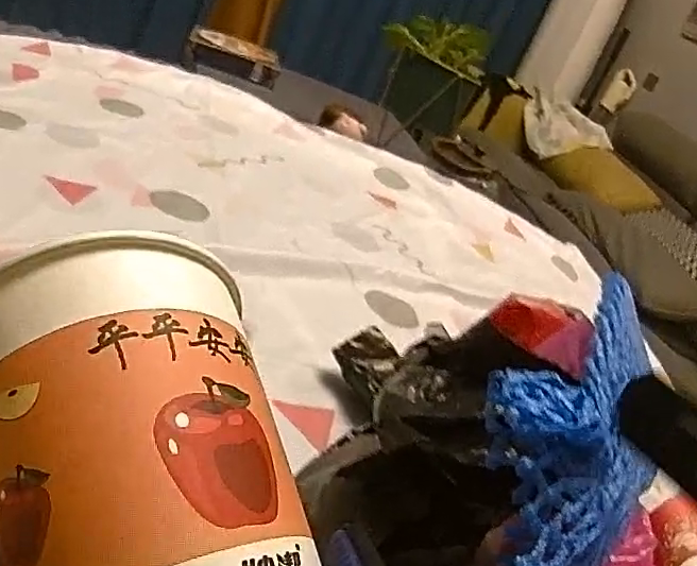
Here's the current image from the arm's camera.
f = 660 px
Operator: Depth reading at the spot at pixel (538, 118)? I need it in feet. A rough figure will do.
Robot: 9
Operator: I want to know how far the spot at pixel (579, 53) is from the camera. I need it in feet. A rough figure will do.
Robot: 10
Operator: Can you see whether the spot at pixel (651, 27) or the spot at pixel (123, 329) is farther from the camera?
Robot: spot at pixel (651, 27)
Operator: Is the spot at pixel (180, 28) nearer than 6 ft to the camera or not?
Robot: no
Operator: For the spot at pixel (228, 153) and the spot at pixel (133, 563), whose distance to the camera is larger?
Robot: spot at pixel (228, 153)
Operator: Determine the distance from the spot at pixel (538, 118) to the spot at pixel (579, 53). I need it in feet. A rough figure will do.
Robot: 2
